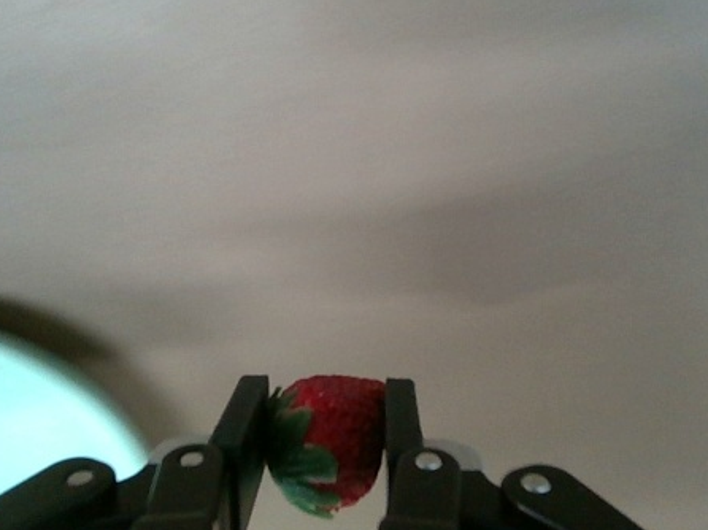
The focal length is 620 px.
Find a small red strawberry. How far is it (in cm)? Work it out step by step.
Pixel: (326, 437)
Edges: (326, 375), (326, 516)
Size in pixels = 516 − 375 = 141 px
True size ≈ 3.2 cm
Distance from the camera = focal length × true size / size in pixels = 620 × 3.2 / 141 = 14.1 cm
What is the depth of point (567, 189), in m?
0.236
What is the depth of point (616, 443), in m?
0.279
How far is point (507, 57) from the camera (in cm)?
21.8
